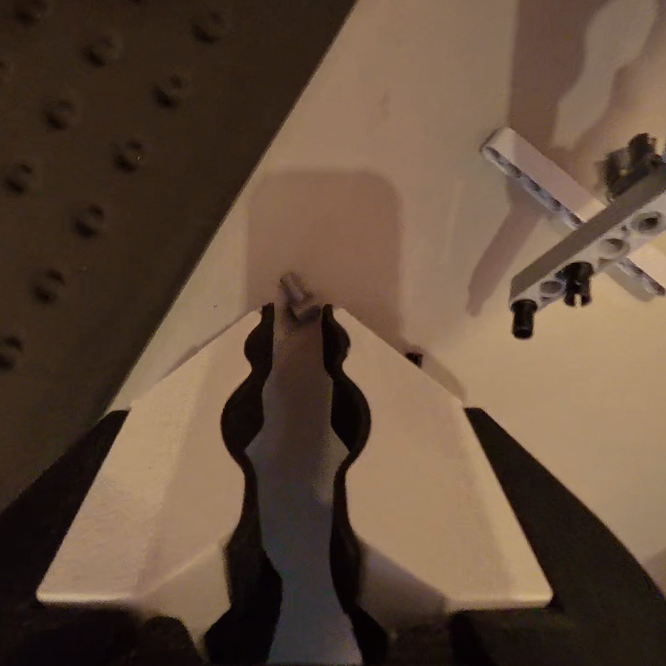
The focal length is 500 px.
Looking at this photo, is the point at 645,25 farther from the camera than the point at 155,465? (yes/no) Yes.
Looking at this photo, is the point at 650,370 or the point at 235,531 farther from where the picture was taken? The point at 650,370.
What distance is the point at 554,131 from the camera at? 0.170 meters.
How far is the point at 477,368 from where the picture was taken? 0.161 meters.
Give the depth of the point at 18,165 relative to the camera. 0.139 meters.
